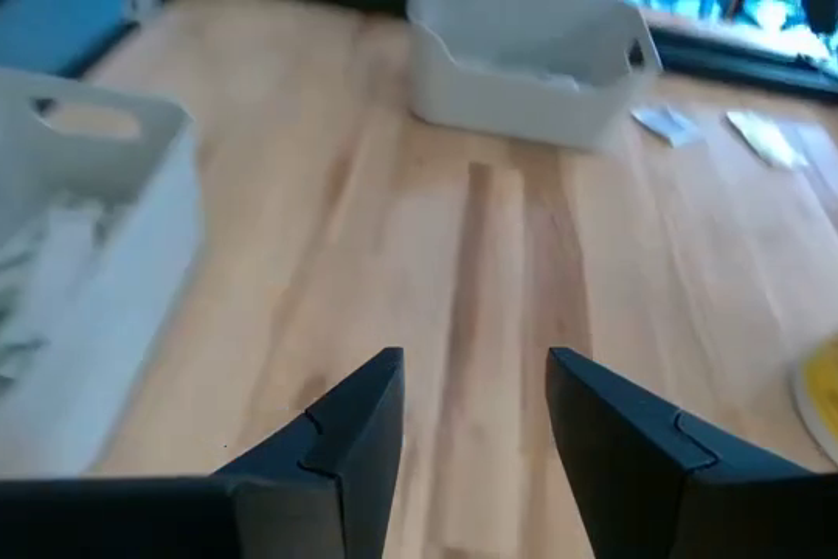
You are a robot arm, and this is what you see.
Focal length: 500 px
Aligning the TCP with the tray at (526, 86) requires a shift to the right.
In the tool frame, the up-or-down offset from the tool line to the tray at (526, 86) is 2.3in up.
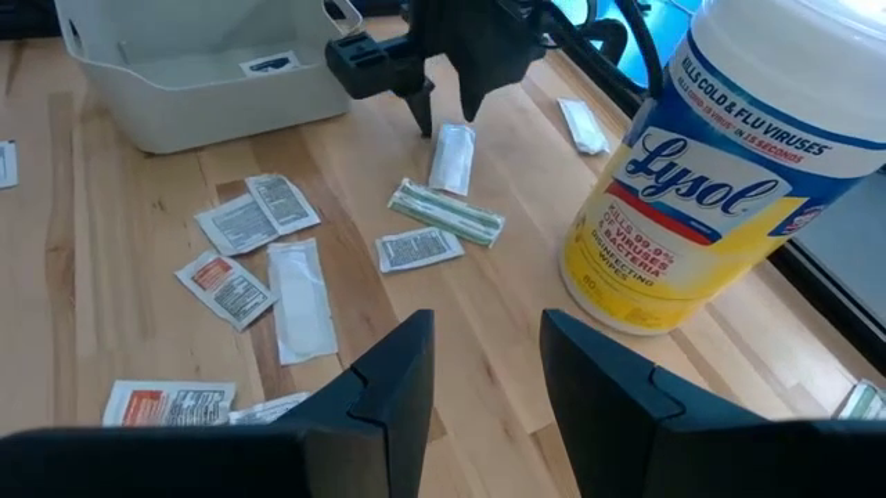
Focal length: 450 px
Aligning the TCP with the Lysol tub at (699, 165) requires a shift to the right.
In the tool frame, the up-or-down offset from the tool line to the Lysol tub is 0.7in up.
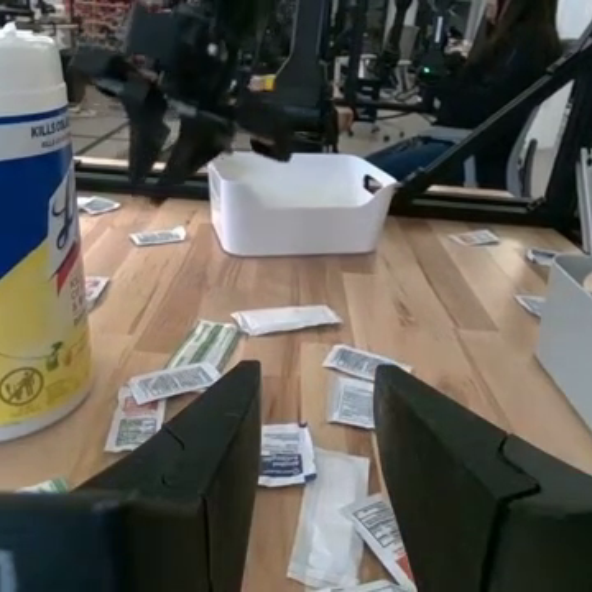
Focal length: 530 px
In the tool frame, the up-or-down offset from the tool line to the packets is 5.4in down.
